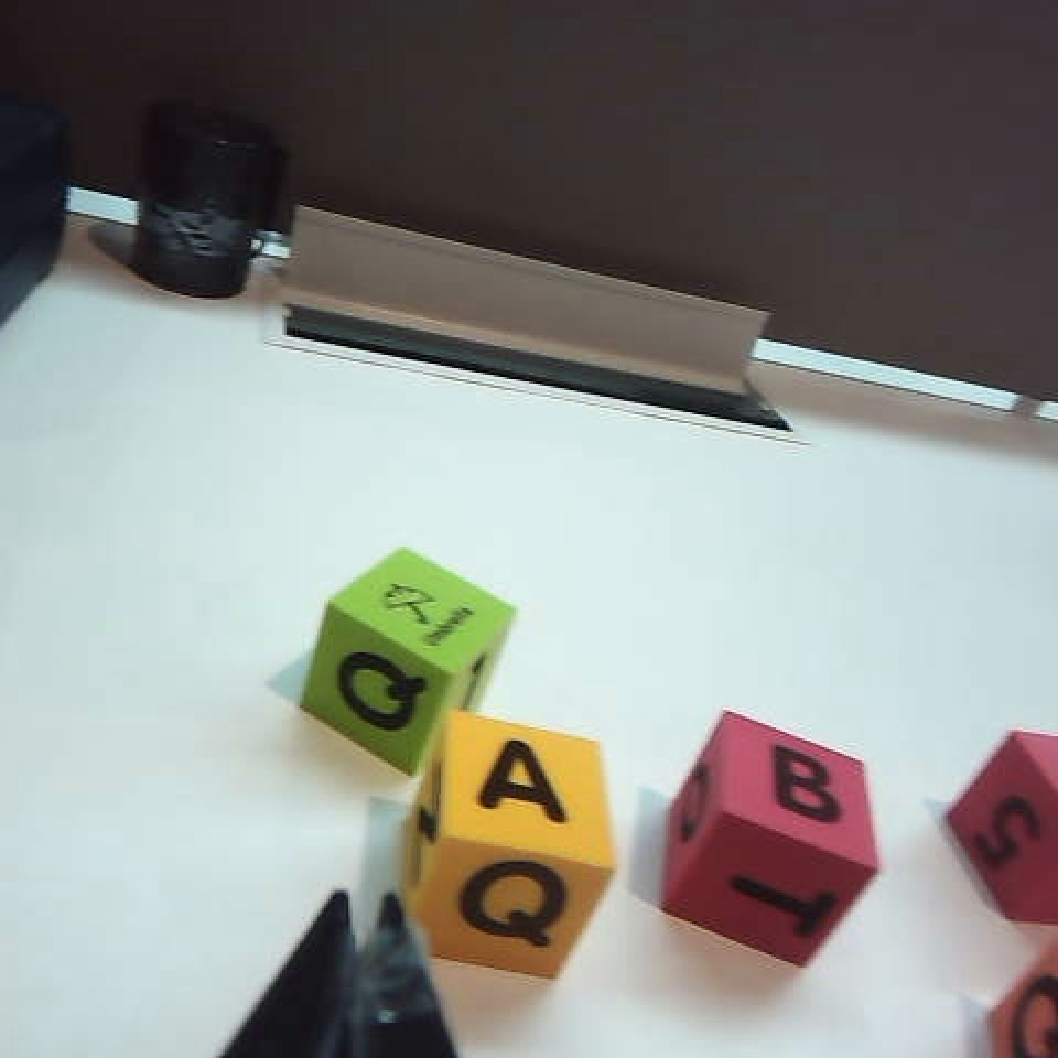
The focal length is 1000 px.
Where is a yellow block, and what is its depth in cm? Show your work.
Location: (512, 845)
Edges: (484, 966), (537, 727)
Apparent span = √((537 − 484)² + (966 − 727)²) = 245 px
Real span ≈ 7.1 cm
Distance = focal length × real span / apparent span = 1000 × 7.1 / 245 = 29.0 cm
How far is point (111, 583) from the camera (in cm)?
39.4
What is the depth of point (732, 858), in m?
0.315
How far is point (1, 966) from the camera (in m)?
0.259
